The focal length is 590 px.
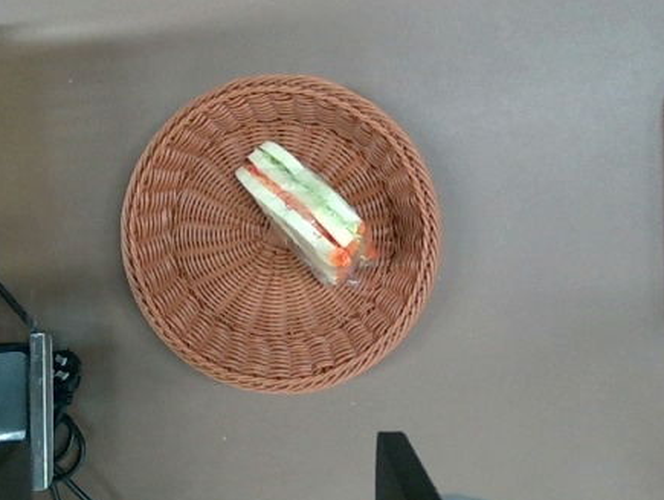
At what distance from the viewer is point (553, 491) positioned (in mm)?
639

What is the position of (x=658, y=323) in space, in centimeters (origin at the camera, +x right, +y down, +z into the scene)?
(32.6, 7.3, 61.6)

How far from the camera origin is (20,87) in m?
0.57

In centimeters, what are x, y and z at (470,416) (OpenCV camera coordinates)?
(14.2, 17.2, 62.6)

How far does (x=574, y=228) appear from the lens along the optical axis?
0.60 metres

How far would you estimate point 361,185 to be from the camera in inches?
22.68

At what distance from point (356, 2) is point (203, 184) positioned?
22.9 centimetres

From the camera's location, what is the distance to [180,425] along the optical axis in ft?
2.04

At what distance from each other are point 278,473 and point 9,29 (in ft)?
1.74

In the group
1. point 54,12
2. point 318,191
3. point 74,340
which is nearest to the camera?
point 318,191

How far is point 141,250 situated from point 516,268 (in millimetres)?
369

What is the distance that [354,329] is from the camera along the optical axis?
1.907 ft

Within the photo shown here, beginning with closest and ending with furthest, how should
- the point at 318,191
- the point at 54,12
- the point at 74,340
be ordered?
the point at 318,191 → the point at 54,12 → the point at 74,340

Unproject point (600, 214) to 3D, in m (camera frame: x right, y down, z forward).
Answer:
(0.263, -0.035, 0.600)

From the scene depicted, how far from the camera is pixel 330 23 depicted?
0.57 meters

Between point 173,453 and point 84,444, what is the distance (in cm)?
9.5

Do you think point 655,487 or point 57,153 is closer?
point 57,153

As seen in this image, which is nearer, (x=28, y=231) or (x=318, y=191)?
(x=318, y=191)

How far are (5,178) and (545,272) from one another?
0.56 m

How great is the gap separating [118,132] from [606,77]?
48.0 cm

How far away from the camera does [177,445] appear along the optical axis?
626mm

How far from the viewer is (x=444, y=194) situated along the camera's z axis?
1.948 ft

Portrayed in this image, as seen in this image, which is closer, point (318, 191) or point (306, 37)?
point (318, 191)
